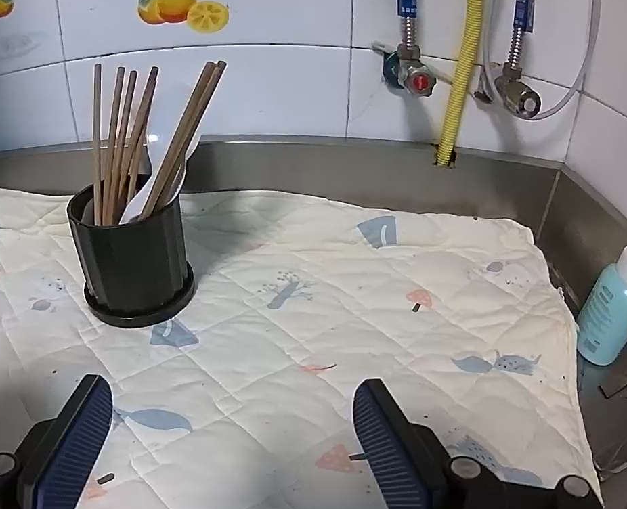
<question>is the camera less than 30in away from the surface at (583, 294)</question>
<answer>yep</answer>
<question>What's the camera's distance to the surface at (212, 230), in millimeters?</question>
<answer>480mm</answer>
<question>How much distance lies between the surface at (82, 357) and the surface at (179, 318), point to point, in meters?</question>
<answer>0.100m</answer>
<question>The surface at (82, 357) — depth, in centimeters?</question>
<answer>31.7cm</answer>
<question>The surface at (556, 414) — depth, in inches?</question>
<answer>12.2in</answer>
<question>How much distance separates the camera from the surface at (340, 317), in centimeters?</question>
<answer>39.1cm</answer>
